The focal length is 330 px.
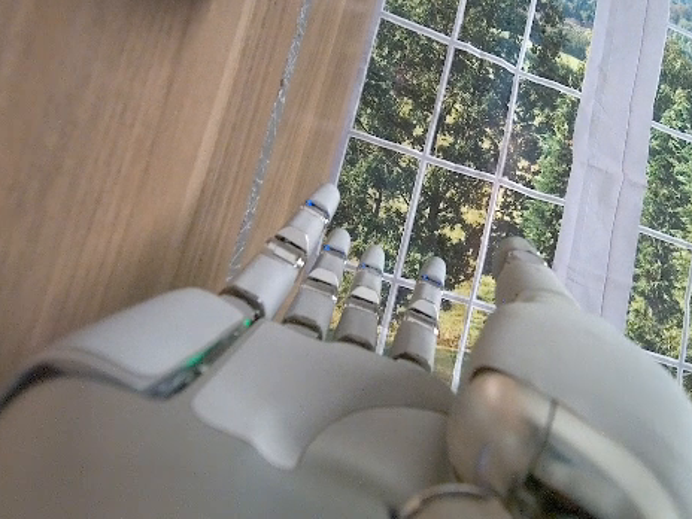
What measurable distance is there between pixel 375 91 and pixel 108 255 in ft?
1.681

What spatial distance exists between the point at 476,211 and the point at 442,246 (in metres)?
0.084

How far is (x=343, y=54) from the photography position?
0.446 m

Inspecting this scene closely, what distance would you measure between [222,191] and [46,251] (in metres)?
0.106

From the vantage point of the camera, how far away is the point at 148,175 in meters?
0.159

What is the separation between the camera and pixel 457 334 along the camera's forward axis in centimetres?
52.5

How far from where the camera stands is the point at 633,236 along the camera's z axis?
0.545 meters

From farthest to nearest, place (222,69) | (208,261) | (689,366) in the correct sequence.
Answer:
(689,366), (208,261), (222,69)

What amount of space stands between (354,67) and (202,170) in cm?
41.1

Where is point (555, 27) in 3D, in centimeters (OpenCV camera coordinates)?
(39.2, -40.1, 59.3)

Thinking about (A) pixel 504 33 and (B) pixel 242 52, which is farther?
(A) pixel 504 33

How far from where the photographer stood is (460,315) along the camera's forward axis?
1.735ft

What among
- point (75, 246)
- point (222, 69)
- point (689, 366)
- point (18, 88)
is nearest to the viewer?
point (18, 88)

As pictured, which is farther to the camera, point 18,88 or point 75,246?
point 75,246

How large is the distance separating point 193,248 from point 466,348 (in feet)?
1.465

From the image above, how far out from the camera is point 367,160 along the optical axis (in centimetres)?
55.6

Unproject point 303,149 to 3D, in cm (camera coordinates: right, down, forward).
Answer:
(-4.4, -10.9, 37.2)

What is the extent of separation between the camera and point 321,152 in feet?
1.482

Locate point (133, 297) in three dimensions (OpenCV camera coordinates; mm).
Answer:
(-100, 17, 171)

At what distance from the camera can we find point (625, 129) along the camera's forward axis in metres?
0.570

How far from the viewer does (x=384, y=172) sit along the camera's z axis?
554mm

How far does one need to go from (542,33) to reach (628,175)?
0.289 m

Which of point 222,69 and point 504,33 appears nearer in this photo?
point 222,69
